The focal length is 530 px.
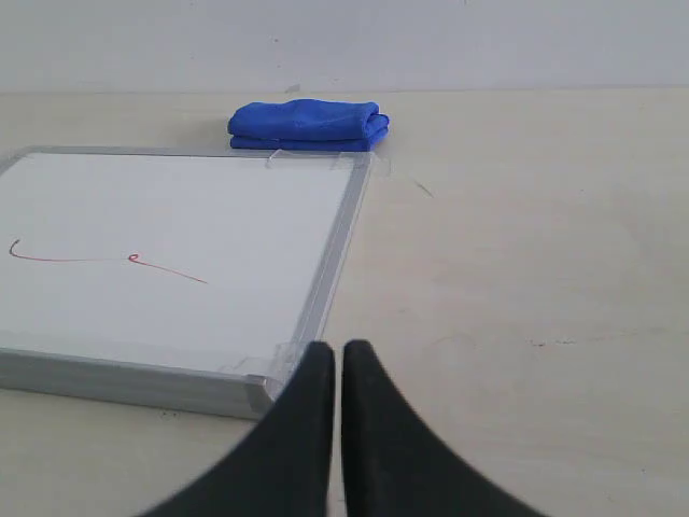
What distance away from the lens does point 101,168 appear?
56.8 centimetres

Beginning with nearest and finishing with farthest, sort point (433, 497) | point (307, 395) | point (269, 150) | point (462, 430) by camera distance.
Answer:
point (433, 497) < point (307, 395) < point (462, 430) < point (269, 150)

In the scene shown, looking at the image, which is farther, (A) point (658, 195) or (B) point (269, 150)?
(B) point (269, 150)

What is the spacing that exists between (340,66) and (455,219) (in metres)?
0.311

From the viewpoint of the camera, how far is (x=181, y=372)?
0.315 meters

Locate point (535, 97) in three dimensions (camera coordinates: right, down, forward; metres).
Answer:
(0.223, -0.162, 0.618)

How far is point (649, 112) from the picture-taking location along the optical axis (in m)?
0.564

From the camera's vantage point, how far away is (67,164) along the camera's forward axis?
0.585 meters

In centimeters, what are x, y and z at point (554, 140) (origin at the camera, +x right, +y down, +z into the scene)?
(21.1, -9.6, 53.3)

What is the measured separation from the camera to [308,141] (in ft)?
1.781

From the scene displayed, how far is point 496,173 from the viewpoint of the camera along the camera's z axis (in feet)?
1.617

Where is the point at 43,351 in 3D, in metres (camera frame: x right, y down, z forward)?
(-0.203, 0.077, 0.362)

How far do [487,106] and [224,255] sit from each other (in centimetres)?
35.9

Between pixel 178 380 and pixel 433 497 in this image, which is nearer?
pixel 433 497

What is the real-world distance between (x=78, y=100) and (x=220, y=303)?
20.05 inches

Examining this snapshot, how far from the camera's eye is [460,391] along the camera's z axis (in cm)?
30.9

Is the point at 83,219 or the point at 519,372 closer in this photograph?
the point at 519,372

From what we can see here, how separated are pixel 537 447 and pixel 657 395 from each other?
0.078 meters

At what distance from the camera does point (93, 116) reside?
68.7 cm

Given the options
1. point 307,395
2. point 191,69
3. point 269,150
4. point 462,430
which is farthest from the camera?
point 191,69

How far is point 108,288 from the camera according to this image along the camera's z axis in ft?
1.342

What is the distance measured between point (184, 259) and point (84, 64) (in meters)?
0.452

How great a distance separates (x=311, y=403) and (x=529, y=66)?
61.9 cm
